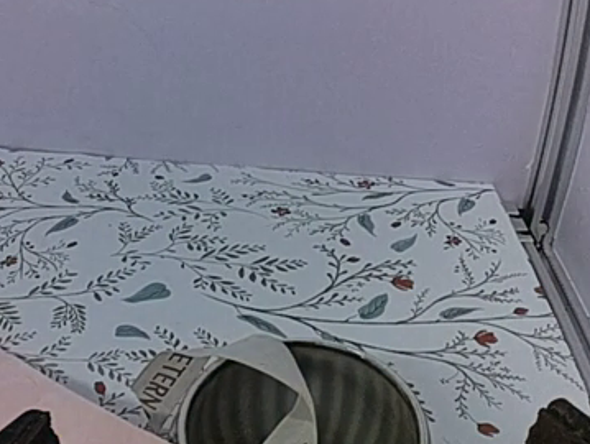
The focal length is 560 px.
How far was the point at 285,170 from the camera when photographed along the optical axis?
528mm

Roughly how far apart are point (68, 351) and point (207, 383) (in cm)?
15.5

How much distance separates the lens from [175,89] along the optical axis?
494 mm

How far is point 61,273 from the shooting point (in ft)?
1.228

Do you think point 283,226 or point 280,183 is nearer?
point 283,226

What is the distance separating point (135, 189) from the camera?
48.2 cm

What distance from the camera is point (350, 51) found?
0.465 metres

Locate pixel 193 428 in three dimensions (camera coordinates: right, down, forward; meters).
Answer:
(-0.034, 0.071, 0.182)

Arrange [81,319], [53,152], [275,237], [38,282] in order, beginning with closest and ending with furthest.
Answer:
[81,319] → [38,282] → [275,237] → [53,152]

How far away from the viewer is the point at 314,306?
36.2cm

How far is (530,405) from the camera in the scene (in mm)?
289

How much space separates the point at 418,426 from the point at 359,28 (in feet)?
1.181

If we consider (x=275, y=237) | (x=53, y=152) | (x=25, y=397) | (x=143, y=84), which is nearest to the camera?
(x=25, y=397)

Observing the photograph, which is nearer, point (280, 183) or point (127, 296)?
point (127, 296)

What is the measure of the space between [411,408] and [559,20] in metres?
0.390

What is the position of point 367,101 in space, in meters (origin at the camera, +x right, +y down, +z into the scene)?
(0.065, -0.107, 0.487)

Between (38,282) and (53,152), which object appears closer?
(38,282)

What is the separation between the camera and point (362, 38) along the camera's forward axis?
458mm

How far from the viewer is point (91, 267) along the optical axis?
382 millimetres

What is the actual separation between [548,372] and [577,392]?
23mm

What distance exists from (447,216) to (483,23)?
169 millimetres

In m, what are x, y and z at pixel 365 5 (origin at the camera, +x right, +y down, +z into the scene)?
(0.060, -0.180, 0.443)

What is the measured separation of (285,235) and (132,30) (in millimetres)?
230
